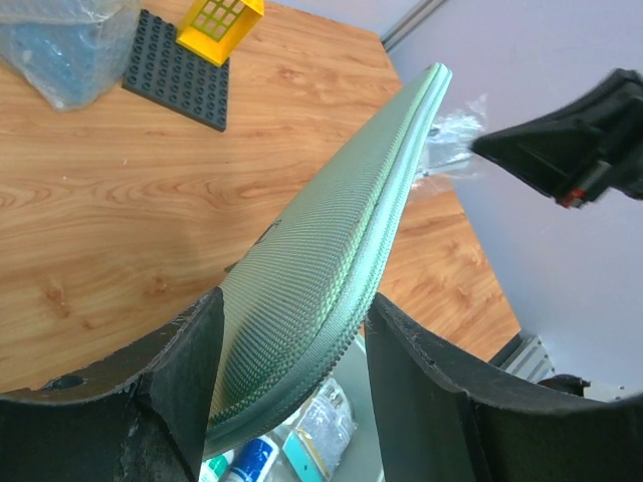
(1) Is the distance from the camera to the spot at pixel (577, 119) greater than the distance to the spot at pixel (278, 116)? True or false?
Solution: false
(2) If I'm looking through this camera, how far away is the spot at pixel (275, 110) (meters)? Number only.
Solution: 0.630
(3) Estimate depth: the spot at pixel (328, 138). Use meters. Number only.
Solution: 0.691
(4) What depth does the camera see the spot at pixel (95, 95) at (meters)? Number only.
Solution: 0.421
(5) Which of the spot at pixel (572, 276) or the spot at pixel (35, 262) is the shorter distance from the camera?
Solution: spot at pixel (35, 262)
